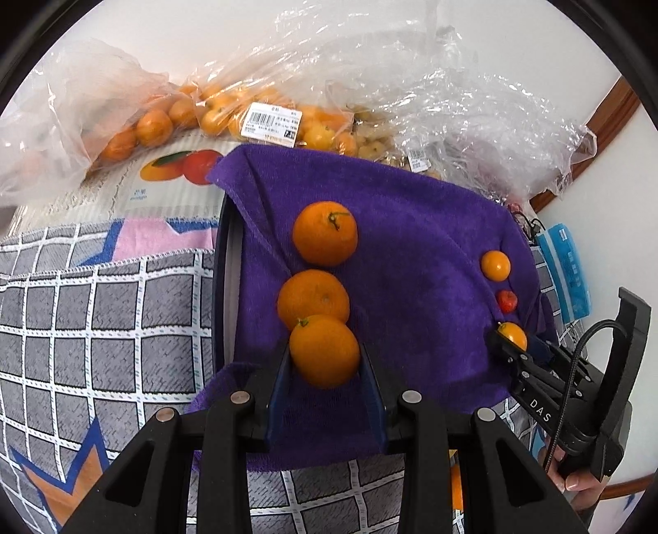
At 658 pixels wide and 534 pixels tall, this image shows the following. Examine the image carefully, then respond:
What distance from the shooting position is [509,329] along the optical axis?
0.180 meters

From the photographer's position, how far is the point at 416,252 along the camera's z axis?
0.209 meters

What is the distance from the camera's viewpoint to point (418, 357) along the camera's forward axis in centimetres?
16.8

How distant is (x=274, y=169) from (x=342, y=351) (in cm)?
14.4

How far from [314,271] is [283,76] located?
7.75 inches

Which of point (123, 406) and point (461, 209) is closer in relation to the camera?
point (123, 406)

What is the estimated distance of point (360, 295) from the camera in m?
0.174

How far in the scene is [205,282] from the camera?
5.77 inches

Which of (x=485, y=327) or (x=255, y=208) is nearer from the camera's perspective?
(x=255, y=208)

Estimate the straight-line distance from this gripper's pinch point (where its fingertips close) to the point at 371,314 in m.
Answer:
0.054

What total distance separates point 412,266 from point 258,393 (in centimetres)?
16.3

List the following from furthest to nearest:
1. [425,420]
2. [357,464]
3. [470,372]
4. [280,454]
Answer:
[470,372] → [357,464] → [280,454] → [425,420]

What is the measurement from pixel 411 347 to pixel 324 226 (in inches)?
4.06

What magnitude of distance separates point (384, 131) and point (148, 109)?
244mm

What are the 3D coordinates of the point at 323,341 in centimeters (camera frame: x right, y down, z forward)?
(-0.1, 2.3, 10.1)

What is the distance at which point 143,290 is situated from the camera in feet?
0.433

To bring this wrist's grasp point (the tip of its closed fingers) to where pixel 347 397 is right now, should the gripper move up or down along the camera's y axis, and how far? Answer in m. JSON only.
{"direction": "down", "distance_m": 0.033}

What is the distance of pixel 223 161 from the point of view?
15.2cm

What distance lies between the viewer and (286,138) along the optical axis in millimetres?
203

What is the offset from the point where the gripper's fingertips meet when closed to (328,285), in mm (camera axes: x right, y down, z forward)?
(2, -35, 5)

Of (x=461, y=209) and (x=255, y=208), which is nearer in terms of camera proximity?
(x=255, y=208)

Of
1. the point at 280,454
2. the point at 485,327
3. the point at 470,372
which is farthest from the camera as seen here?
the point at 485,327

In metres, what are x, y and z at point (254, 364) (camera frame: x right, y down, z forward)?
(-0.036, 0.041, 0.122)

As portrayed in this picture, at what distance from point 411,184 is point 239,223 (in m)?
0.158

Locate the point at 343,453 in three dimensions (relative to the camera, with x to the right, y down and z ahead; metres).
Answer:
(0.009, 0.080, 0.102)

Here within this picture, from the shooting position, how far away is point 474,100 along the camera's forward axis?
177 millimetres

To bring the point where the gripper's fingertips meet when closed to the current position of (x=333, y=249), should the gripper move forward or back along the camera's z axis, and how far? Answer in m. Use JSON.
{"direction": "forward", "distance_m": 0.021}
